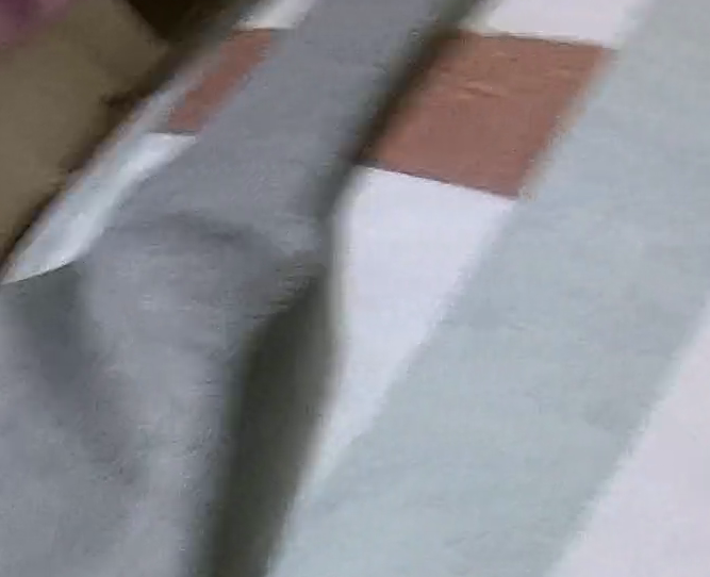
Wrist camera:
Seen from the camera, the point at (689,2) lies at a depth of 223 mm.
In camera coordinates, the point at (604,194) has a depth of 196 mm.
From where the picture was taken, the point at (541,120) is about 224 mm away.
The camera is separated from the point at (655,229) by 182 mm.
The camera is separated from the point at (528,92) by 234 mm.
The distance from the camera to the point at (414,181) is 236 mm.
